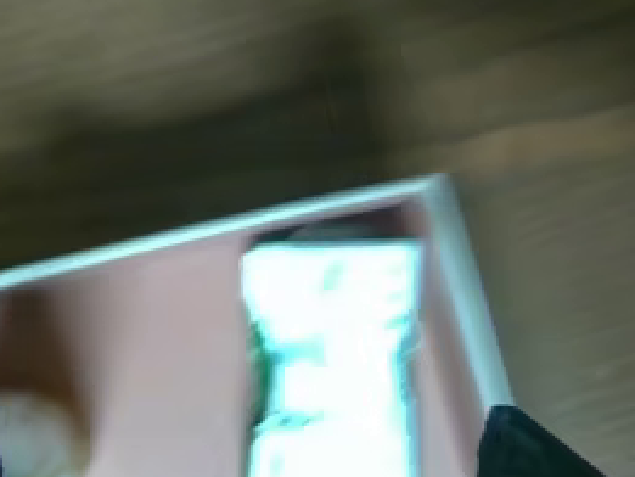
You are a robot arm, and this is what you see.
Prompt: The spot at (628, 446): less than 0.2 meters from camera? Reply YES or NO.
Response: NO

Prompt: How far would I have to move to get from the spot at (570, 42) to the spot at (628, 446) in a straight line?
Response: My estimate is 0.145 meters.

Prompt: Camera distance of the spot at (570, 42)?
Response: About 0.296 meters.

